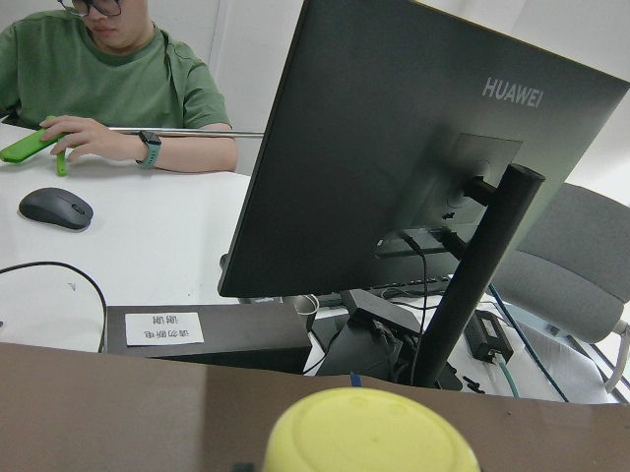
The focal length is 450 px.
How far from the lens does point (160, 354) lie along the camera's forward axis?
18.62 inches

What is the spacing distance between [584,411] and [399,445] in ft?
1.709

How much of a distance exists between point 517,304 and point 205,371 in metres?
1.329

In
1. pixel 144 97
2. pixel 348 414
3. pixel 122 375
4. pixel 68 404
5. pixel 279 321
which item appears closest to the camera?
pixel 348 414

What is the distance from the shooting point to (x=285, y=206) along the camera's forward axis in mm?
430

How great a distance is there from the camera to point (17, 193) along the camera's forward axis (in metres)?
0.753

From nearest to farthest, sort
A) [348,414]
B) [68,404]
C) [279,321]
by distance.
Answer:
[348,414]
[68,404]
[279,321]

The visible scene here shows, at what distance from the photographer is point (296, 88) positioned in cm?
35.7

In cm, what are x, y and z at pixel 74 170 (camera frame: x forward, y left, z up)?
(86.6, 46.1, 12.2)

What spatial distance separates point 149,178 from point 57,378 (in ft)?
2.005

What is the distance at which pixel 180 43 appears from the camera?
1.149 m

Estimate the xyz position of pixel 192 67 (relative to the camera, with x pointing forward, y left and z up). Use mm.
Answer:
(1128, 307, 415)

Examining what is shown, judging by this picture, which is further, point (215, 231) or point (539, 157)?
point (215, 231)

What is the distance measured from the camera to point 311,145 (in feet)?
1.302

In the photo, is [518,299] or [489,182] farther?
[518,299]

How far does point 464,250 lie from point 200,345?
1.119 ft

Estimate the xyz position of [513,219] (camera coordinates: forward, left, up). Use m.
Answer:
(0.480, -0.208, 0.016)

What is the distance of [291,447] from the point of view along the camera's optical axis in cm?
12.2

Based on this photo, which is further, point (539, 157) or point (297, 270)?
point (539, 157)

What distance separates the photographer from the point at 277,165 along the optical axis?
15.63 inches

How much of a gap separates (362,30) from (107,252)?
1.718 ft

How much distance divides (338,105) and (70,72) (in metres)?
0.889

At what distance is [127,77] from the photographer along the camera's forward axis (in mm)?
1056
